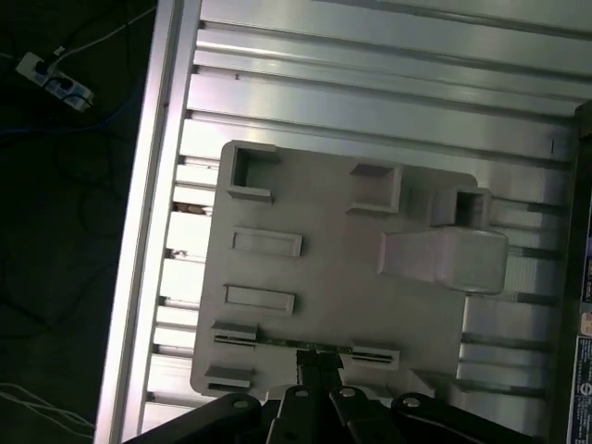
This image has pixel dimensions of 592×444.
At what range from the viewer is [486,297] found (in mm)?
311

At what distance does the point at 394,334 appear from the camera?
301 mm

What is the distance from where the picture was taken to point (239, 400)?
0.111 m

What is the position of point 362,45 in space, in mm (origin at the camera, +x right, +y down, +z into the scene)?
(59, -159, 318)

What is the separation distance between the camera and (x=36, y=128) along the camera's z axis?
1.118 m

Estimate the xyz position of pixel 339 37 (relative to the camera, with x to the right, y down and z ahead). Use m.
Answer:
(0.040, -0.165, 0.317)

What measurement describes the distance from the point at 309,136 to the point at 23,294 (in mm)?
1183

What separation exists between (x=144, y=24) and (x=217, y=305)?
1.180 metres

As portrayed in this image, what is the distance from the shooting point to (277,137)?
0.312 meters

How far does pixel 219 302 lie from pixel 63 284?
104.5 cm

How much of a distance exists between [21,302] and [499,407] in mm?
1279

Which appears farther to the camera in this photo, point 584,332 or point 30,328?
point 30,328

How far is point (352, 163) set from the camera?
30.5 cm

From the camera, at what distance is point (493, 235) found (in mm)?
166

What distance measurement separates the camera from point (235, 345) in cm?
29.5

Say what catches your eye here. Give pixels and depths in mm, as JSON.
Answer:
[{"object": "grey tray", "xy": [333, 278], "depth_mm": 300}]

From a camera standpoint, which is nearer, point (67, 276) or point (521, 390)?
point (521, 390)

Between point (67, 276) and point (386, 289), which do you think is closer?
point (386, 289)
